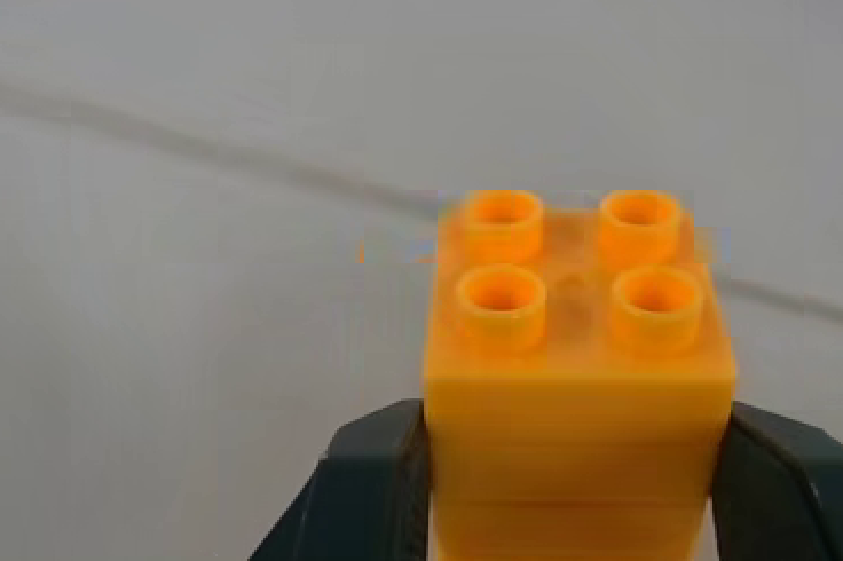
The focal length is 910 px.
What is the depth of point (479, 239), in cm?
9.8
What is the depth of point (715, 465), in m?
0.095
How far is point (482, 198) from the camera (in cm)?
10.3
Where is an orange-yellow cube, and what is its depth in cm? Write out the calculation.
Position in the image: (580, 388)
Endpoints: (424, 396), (731, 396)
Span in the image = 731 - 424 = 307 px
Real span: about 3.0 cm
Distance = focal length * real span / span in the image = 910 * 3.0 / 307 = 8.9 cm
